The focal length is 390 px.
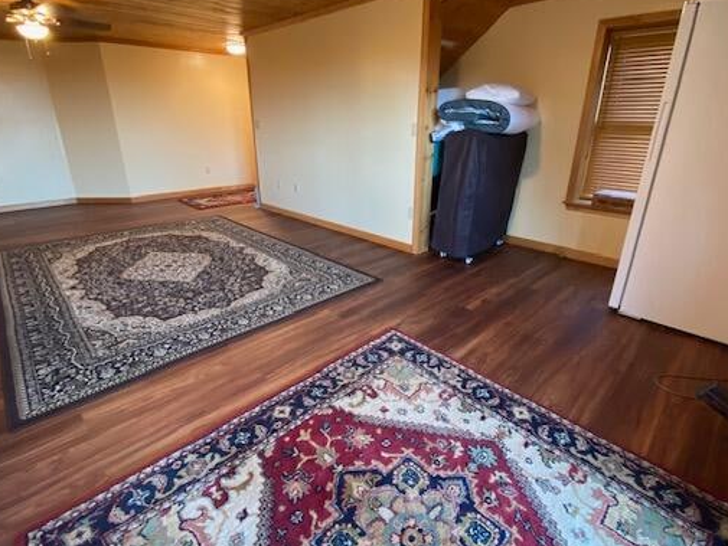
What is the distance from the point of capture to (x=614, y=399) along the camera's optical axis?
71.6 inches

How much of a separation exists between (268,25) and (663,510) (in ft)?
16.8

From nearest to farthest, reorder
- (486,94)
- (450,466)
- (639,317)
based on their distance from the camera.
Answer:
(450,466) < (639,317) < (486,94)

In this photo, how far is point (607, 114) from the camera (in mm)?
3162

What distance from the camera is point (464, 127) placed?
315cm

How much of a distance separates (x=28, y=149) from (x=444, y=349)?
6.06 meters

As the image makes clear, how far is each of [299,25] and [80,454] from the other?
4.10m

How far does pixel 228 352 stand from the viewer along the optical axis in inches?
86.6

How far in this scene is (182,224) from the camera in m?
4.60

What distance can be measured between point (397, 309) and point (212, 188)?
509cm

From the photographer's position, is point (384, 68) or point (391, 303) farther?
point (384, 68)

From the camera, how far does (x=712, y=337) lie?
2.22 metres

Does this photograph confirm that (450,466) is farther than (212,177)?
No

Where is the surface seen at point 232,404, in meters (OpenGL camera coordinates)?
(-0.60, -0.59, -1.81)

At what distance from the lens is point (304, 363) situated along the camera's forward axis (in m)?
2.09

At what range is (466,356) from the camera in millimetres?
2129

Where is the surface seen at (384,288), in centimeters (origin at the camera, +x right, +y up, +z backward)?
(16, -11, -294)

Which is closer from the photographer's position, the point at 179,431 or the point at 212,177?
the point at 179,431

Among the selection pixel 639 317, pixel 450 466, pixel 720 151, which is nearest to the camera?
pixel 450 466

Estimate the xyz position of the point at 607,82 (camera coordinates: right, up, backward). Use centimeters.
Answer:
(203, 159, -310)

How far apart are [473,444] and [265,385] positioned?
99cm

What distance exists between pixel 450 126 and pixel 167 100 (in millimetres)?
4609

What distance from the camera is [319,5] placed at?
11.6ft
